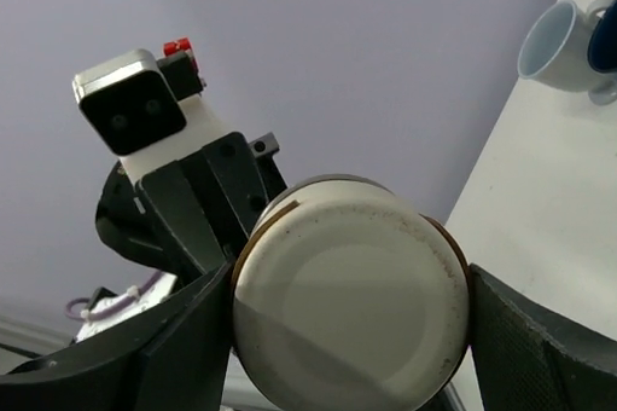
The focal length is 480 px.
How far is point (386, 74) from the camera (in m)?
0.729
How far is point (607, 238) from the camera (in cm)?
43.8
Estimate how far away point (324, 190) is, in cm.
12.3
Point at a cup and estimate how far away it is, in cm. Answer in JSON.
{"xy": [349, 318], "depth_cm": 11.9}
